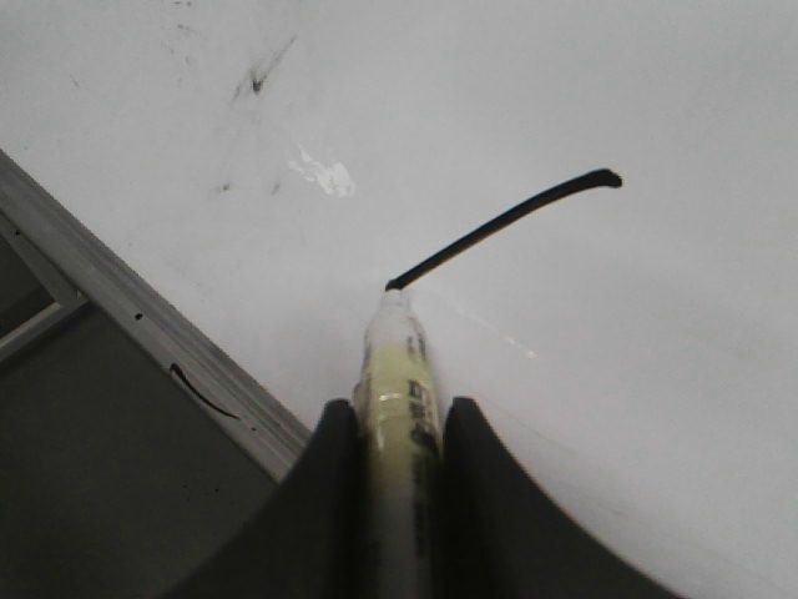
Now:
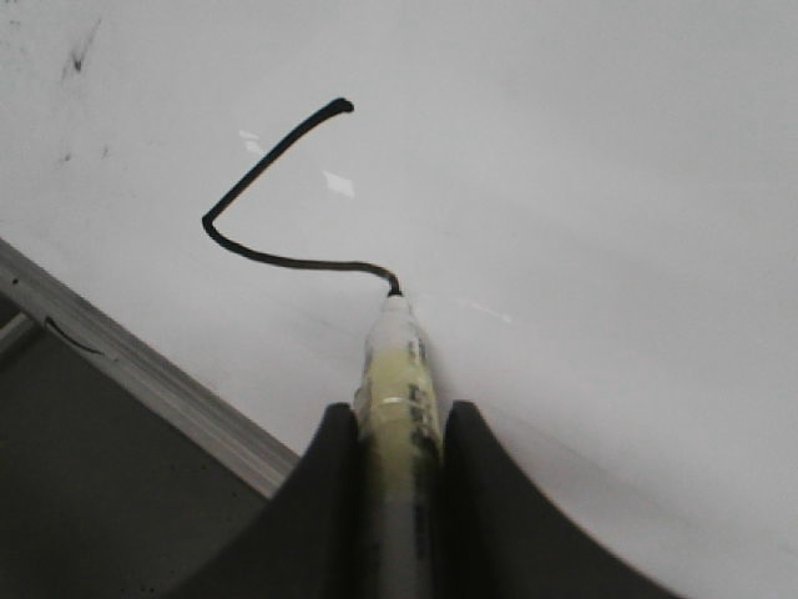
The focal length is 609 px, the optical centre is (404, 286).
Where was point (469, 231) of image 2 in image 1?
[769, 353]
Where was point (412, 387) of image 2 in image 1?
moved
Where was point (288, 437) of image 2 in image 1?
hidden
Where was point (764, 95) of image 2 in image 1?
out of view
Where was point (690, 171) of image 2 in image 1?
out of view
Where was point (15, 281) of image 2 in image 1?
[139, 316]
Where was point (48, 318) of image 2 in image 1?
[174, 365]
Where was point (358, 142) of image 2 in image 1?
[619, 221]
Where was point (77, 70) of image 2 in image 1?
[255, 91]
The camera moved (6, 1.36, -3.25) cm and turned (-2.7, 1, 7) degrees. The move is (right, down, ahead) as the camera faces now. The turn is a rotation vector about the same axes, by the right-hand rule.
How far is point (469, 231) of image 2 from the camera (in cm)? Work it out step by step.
In image 1: (769, 353)
Lens distortion: small
With the camera's turn undone = (769, 353) rotated by (2.7, -1, -7) degrees = (758, 280)
Shift in x = 758 - 469 = 289 px
Pixels from centre = 758 - 404 = 354 px
Depth = (focal length * move right - pixels from centre * move ahead) / shift = (609 * 6 - 354 * (-3.25)) / 289 = (3654 - (-1150.5)) / 289 = 4804.5 / 289 = 16.6 cm
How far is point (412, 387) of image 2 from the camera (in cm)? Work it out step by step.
In image 1: it moved, so can't triangulate
Estimated depth ~ 12.9 cm
